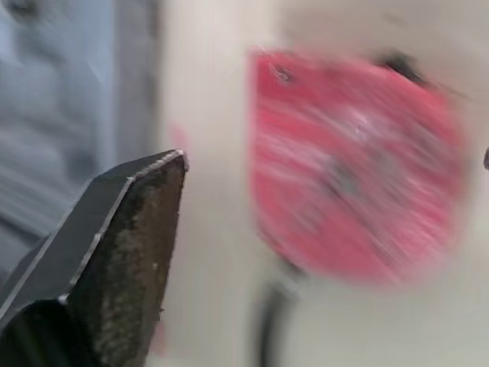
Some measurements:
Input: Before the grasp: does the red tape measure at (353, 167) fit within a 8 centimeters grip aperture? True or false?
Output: true
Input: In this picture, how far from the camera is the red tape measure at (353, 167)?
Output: ~4 inches
